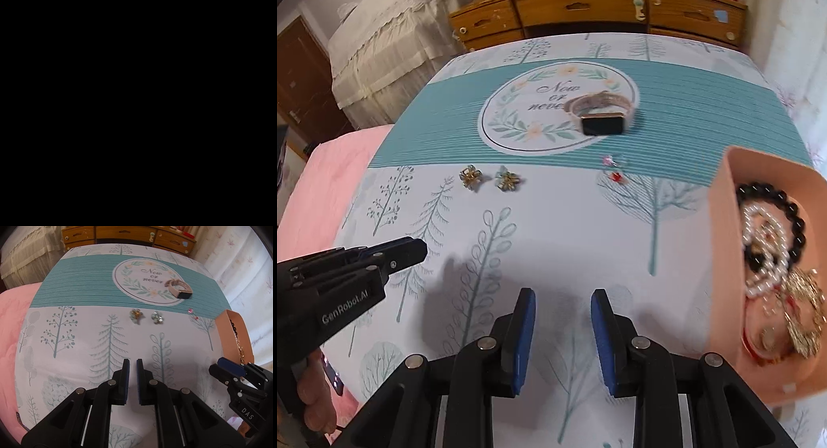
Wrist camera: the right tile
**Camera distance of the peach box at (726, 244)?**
5 in

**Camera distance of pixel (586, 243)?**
7 in

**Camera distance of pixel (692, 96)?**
9 in

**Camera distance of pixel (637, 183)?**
8 in

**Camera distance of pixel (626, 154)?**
8 in

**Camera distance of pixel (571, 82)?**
11 in

